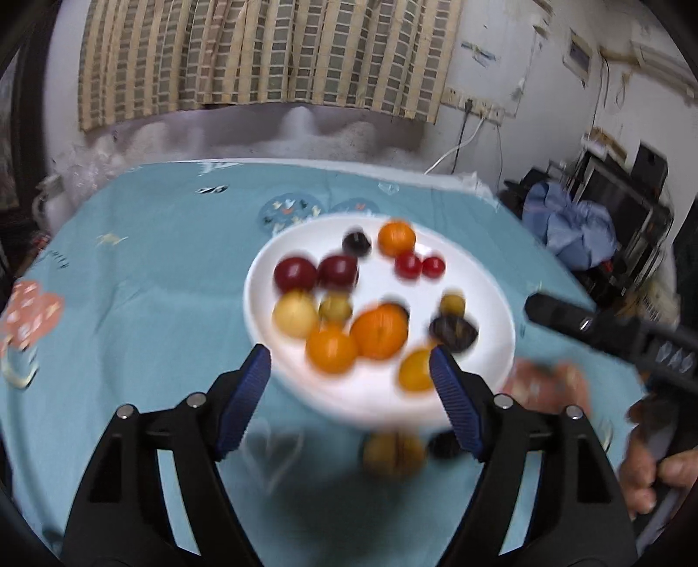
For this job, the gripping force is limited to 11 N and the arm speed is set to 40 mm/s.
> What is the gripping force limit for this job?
11 N
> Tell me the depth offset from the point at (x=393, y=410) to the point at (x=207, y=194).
Roughly 8 inches farther from the camera.
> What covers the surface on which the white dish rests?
The surface is covered with a blue-green cloth bearing printed designs.
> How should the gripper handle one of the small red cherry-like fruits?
It should grasp the fruit gently with light, even pressure to avoid crushing it.
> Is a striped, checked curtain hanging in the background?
Yes, a striped, checked curtain hangs in the background.
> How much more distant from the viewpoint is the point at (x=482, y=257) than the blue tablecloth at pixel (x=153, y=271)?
I'd say 5 inches.
